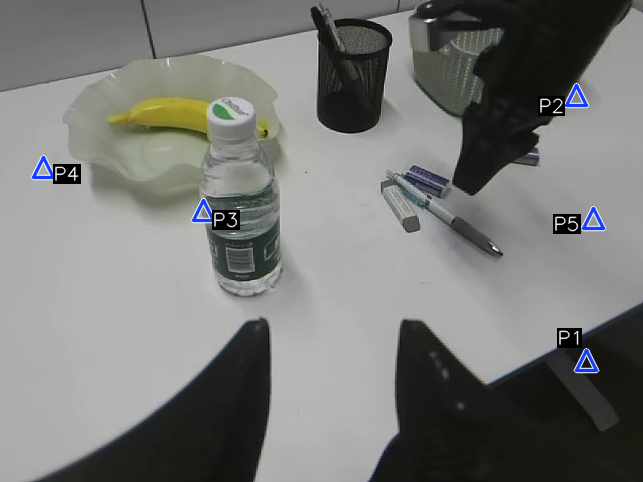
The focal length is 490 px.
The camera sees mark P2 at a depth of 651 millimeters.
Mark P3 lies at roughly 350 millimeters from the camera.
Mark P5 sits 499 millimeters from the camera.
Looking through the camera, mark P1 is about 1176 millimeters away.
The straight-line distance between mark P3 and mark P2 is 537 millimeters.
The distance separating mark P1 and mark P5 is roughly 831 millimeters.
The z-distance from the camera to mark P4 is 520 millimeters.
